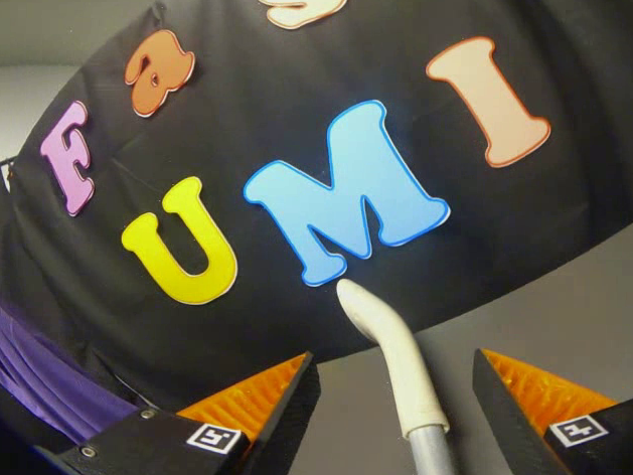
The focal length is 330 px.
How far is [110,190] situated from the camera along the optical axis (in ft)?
2.421

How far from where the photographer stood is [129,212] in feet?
2.430

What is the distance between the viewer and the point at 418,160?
1.886ft

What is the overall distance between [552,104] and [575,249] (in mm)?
368

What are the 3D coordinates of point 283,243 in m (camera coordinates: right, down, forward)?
(-0.069, 0.013, 0.674)

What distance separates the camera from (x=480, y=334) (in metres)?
0.313

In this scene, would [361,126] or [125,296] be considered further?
[125,296]

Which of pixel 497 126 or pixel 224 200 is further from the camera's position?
pixel 224 200

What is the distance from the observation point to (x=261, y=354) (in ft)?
2.524

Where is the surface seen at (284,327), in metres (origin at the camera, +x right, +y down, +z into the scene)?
(-0.080, 0.235, 0.733)

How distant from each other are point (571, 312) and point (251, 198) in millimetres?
593

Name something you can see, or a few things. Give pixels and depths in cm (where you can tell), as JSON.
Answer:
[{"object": "purple fabric garment", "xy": [28, 365]}, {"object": "black cloth wall", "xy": [360, 52], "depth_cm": 54.1}]

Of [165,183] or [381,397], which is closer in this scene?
[381,397]

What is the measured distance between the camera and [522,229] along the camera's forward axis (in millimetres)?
570

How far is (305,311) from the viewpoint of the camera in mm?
711

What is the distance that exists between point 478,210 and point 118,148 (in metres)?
0.859

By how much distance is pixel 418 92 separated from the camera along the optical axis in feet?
1.772

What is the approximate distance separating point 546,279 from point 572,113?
46.0 cm
